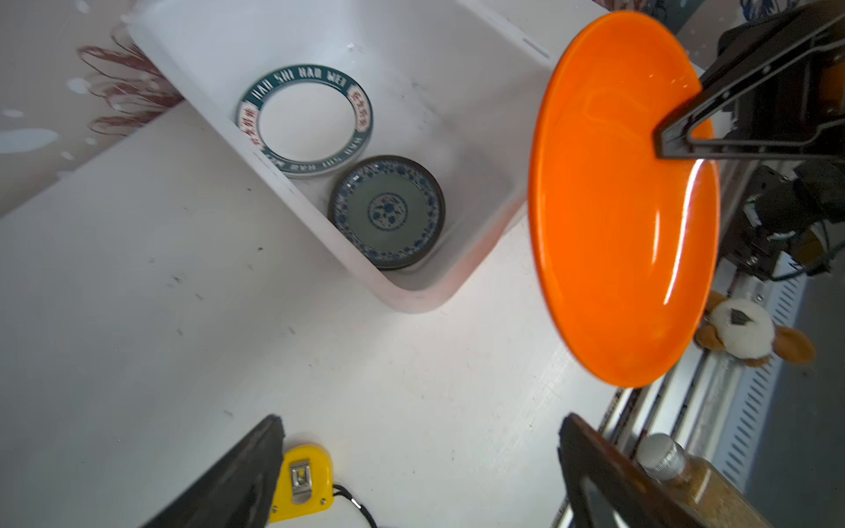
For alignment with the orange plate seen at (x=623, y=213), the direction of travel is right.
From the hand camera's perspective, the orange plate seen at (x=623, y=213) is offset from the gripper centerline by 36 mm up.
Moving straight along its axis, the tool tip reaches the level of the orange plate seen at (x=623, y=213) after 88 mm.
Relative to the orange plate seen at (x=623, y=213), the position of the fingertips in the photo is lower.
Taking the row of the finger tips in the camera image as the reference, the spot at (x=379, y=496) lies below it.
